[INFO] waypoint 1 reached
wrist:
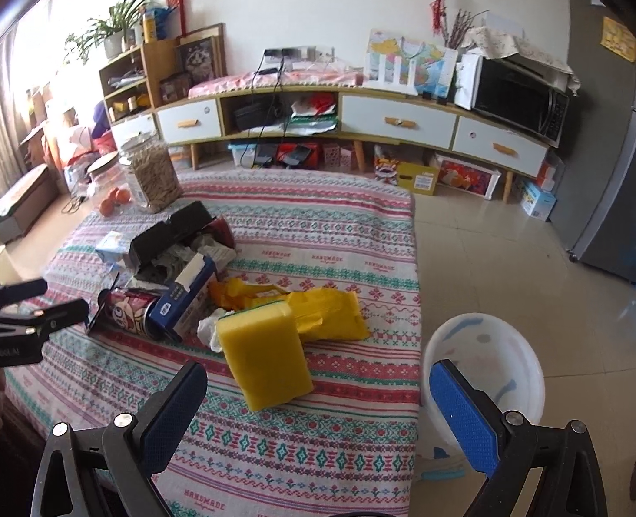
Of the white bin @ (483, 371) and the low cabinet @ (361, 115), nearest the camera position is the white bin.
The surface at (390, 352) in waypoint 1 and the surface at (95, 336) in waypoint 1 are 0.382m apart.
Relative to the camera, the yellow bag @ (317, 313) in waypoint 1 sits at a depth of 0.263m.
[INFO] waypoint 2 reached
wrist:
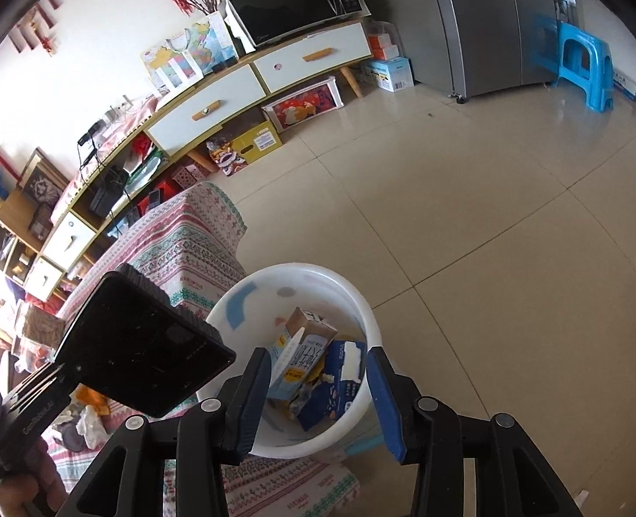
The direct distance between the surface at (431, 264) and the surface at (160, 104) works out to 1.116m.
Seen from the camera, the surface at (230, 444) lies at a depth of 0.057m.
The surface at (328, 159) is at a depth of 0.869m.
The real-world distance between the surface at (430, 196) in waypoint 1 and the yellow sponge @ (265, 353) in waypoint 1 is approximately 1.183m.
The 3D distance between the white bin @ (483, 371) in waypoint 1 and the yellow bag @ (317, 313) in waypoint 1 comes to 0.275m.
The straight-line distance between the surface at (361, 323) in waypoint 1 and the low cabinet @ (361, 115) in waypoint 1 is 0.950m.
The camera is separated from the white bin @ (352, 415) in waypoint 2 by 0.172m.
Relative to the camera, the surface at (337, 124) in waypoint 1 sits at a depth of 1.034m.
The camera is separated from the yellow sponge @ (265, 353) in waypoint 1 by 0.182m.
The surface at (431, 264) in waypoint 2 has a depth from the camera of 0.544m.
